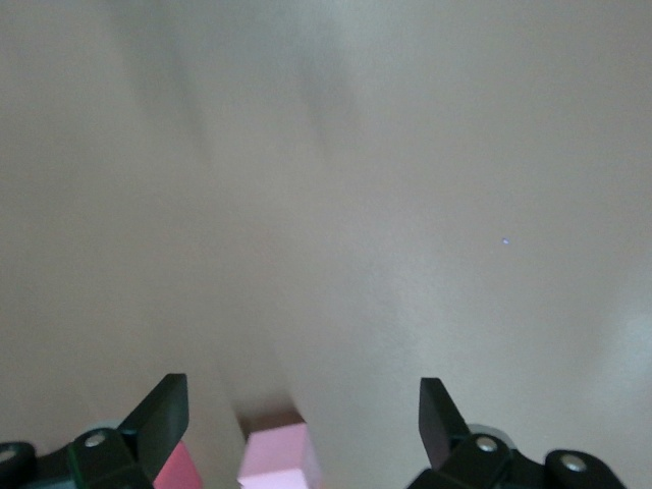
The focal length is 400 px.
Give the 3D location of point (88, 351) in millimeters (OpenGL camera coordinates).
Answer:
(-237, -101, -384)

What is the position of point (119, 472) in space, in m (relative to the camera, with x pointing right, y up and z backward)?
(-0.046, -0.049, -0.086)

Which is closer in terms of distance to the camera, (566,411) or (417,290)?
(417,290)

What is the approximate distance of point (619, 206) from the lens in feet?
1.120

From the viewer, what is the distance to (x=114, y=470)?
0.289 feet

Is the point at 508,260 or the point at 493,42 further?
the point at 508,260

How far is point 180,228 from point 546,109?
1.069 feet

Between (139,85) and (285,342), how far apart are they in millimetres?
258

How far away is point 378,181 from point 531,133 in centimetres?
13.2

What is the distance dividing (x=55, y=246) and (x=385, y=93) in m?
0.321

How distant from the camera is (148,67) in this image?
0.314 m

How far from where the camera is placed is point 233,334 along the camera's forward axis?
1.241 ft

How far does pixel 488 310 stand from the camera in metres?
0.369

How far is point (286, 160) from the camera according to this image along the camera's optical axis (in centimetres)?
33.4

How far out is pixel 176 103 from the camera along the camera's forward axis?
1.055 ft

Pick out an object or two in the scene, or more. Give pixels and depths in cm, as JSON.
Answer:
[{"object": "pink block", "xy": [274, 455], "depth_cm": 37.3}]

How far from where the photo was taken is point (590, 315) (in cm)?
36.9

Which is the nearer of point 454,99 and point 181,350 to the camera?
point 454,99
